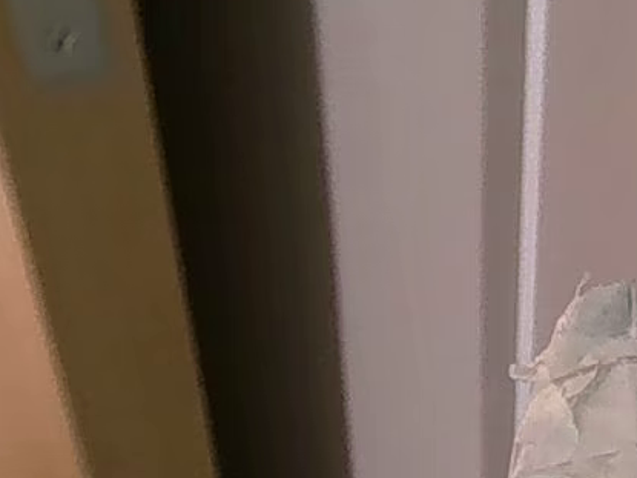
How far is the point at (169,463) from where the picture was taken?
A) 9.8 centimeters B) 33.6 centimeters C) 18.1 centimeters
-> B
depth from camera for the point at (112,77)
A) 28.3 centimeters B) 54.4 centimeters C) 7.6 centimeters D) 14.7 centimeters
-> A
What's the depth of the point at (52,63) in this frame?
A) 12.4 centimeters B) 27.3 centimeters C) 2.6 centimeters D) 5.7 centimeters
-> B
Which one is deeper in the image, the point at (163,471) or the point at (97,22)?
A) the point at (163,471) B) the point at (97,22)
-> A
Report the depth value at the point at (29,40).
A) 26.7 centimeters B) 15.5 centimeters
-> A
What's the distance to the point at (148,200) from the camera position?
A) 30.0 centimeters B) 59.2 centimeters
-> A
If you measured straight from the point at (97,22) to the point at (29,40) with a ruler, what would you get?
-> 1.8 centimeters
